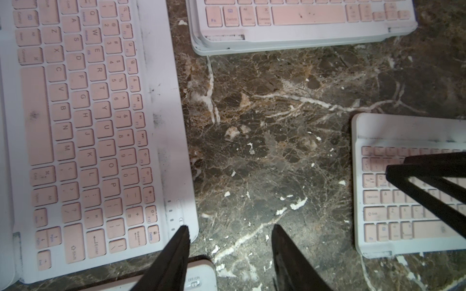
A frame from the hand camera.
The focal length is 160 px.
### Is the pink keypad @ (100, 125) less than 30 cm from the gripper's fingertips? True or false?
true

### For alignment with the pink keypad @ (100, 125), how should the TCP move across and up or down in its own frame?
left by 11.8 cm, up by 3.3 cm

